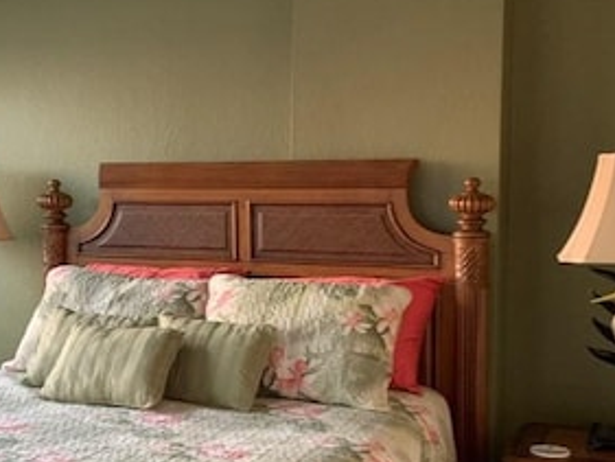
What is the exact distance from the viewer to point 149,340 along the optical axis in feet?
9.20

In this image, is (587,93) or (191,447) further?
(587,93)

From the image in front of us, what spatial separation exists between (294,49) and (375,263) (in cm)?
76

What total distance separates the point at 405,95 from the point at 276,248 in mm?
649

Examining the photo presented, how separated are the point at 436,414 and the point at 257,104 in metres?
1.29

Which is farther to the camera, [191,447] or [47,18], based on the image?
[47,18]

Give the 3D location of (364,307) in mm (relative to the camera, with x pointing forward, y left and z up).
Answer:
(2933, -156, -216)

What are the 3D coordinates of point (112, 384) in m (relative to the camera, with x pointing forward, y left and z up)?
(2.74, 0.53, -0.42)

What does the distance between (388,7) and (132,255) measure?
1.22 metres

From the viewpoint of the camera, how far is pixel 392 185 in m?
3.30

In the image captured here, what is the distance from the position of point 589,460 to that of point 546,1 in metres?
1.44

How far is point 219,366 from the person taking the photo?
2.79 metres

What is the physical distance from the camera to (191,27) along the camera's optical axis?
3.71 metres

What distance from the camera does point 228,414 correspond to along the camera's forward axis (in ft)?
8.87

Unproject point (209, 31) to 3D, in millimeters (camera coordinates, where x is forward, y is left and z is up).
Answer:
(3693, 356, 715)

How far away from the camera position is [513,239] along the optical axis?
3.41m

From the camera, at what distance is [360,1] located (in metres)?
3.36

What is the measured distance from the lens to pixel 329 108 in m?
3.40

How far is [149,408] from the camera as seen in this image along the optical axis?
8.95 ft

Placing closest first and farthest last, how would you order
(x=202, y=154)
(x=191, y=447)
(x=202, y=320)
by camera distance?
(x=191, y=447) → (x=202, y=320) → (x=202, y=154)

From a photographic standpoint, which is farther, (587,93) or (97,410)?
(587,93)

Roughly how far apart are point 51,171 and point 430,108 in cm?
151

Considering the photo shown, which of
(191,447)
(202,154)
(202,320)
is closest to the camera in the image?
(191,447)
